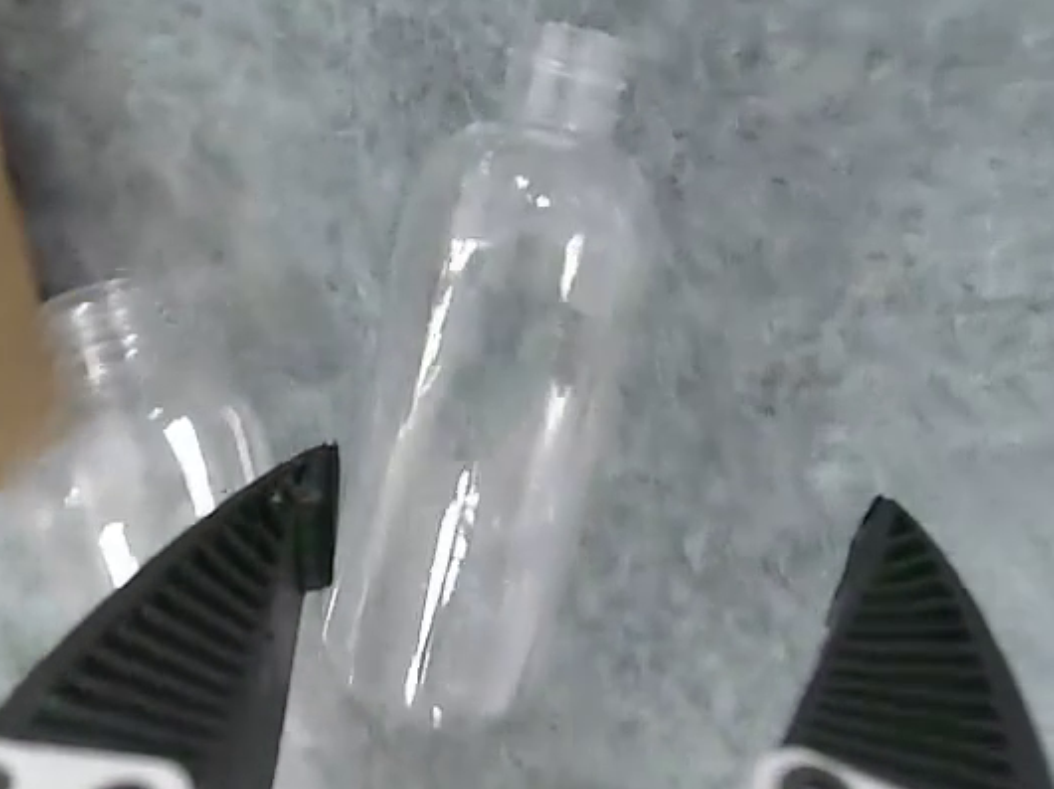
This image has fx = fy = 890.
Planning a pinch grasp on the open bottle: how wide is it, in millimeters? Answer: It measures about 47 mm.
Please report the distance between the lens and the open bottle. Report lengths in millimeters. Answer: That's 177 mm.
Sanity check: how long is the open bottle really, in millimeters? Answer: 148 mm, roughly.
